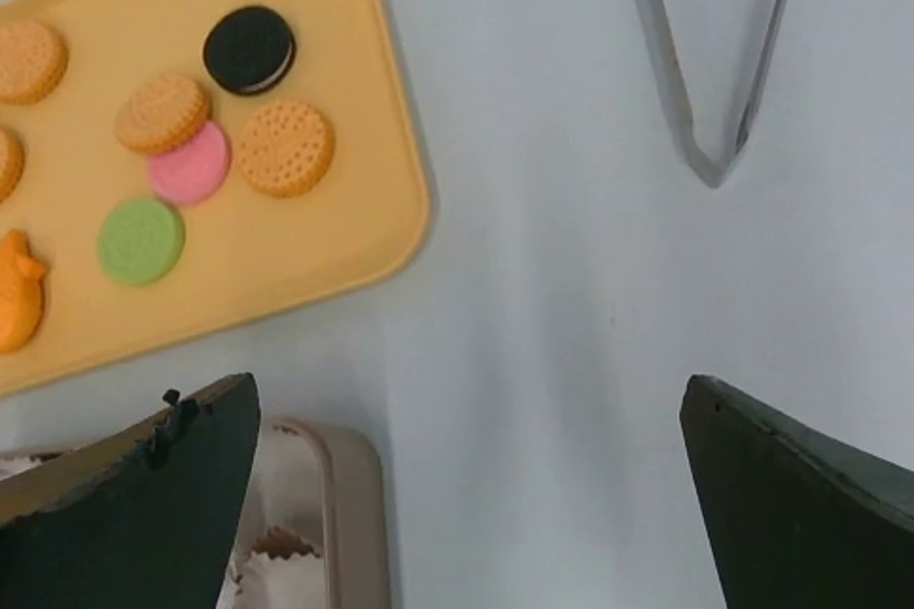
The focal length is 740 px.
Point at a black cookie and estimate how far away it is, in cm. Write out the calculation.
Pixel: (248, 46)
Edges: (218, 83), (283, 18)
Apparent span = √((283 - 218)² + (83 - 18)²) = 92 px
Real span ≈ 4.5 cm
Depth = focal length × real span / apparent span = 740 × 4.5 / 92 = 36.2 cm
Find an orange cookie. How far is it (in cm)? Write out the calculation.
Pixel: (286, 140)
Edges: (257, 190), (312, 108)
Apparent span = √((312 - 257)² + (190 - 108)²) = 99 px
Real span ≈ 4.6 cm
Depth = focal length × real span / apparent span = 740 × 4.6 / 99 = 34.4 cm
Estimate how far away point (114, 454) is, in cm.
10.1
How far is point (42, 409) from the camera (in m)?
0.352
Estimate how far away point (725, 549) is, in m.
0.126
